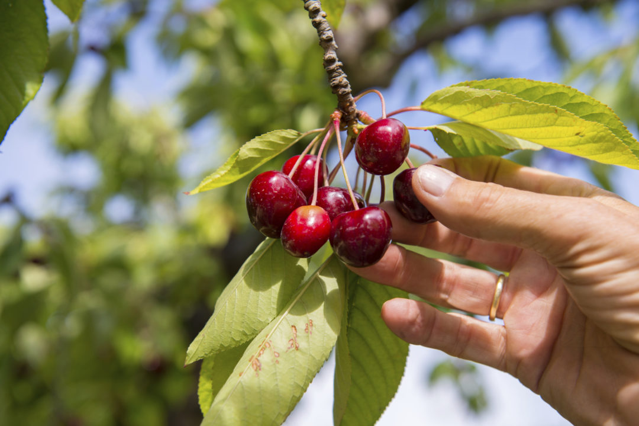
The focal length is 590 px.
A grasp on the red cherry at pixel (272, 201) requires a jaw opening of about 2 cm.
